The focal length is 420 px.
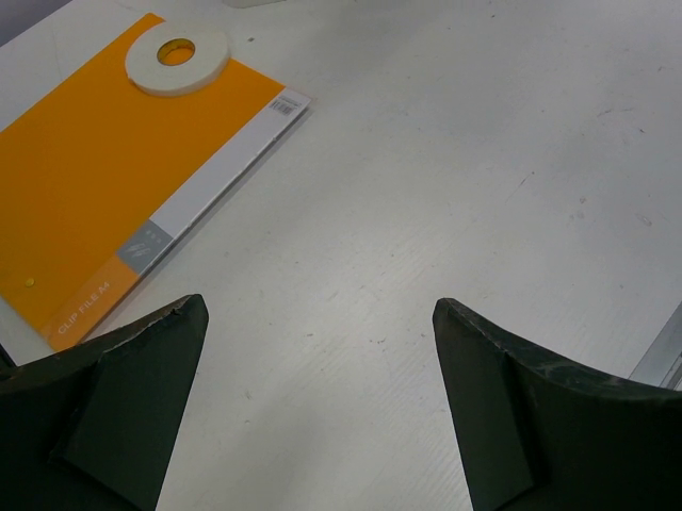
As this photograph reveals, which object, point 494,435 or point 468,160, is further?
point 468,160

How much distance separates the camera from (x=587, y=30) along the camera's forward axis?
0.44 metres

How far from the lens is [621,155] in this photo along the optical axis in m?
0.38

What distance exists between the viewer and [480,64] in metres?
0.43

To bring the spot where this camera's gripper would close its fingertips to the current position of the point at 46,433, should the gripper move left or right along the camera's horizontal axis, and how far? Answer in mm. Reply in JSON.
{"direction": "left", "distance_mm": 43}

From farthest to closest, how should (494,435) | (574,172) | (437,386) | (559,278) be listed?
(574,172) > (559,278) > (437,386) > (494,435)

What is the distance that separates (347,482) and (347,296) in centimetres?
13.9

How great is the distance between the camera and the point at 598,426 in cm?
5.6

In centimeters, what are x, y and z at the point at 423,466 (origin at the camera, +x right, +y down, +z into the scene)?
(6.5, 14.9, 29.8)

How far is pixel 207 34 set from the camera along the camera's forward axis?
0.45 m

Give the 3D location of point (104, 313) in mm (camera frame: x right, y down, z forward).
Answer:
(-187, 44, 341)

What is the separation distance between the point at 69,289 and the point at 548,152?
443 millimetres

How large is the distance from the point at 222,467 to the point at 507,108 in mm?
408

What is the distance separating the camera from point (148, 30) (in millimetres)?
461

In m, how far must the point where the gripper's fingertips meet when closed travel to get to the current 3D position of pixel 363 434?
0.20

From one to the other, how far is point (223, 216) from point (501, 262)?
247 millimetres

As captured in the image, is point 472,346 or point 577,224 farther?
point 577,224

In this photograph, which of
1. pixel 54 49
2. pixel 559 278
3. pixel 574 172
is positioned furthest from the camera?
pixel 54 49

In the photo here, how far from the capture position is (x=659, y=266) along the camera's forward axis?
341 mm

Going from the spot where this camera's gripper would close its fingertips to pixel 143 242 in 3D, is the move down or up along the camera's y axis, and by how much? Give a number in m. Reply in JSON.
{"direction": "up", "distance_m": 0.032}

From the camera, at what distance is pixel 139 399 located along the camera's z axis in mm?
101

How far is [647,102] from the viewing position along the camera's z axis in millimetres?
401

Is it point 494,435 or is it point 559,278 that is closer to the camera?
point 494,435

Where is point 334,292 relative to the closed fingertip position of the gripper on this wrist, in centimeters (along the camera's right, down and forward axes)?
(0.6, 1.1, 20.0)

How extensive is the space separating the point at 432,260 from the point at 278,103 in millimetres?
214

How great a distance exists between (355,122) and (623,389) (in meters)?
0.38

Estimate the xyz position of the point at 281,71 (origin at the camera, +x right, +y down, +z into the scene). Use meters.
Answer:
(-0.054, -0.198, 0.440)
